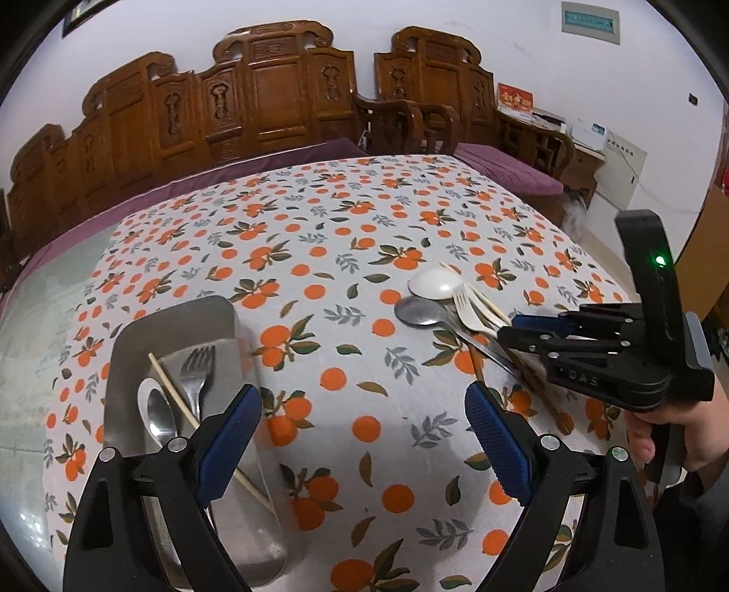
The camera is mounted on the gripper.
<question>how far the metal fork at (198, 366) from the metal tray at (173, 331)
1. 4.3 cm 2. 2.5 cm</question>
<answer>1</answer>
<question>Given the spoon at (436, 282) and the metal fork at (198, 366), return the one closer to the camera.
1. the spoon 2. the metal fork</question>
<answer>2</answer>
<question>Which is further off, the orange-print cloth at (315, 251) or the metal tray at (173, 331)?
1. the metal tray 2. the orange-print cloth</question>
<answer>2</answer>
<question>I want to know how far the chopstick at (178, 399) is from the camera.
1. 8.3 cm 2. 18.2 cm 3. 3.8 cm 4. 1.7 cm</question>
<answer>2</answer>
